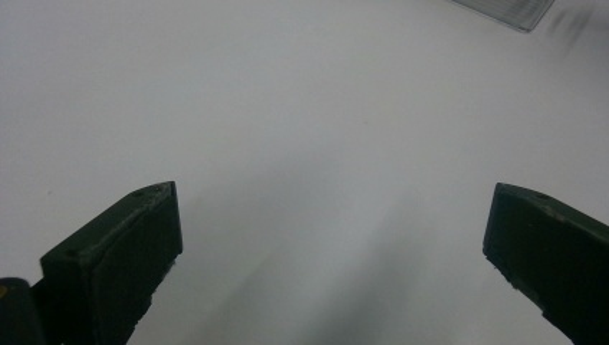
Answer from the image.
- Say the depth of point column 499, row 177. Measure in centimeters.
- 17.6 centimeters
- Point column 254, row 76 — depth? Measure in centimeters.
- 20.6 centimeters
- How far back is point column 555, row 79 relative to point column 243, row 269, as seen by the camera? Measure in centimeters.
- 10.6 centimeters
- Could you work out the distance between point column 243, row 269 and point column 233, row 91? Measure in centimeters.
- 11.3 centimeters
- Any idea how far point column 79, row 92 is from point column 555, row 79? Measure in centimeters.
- 33.2 centimeters
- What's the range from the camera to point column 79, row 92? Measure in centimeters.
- 18.2 centimeters
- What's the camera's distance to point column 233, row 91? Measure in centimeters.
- 19.6 centimeters
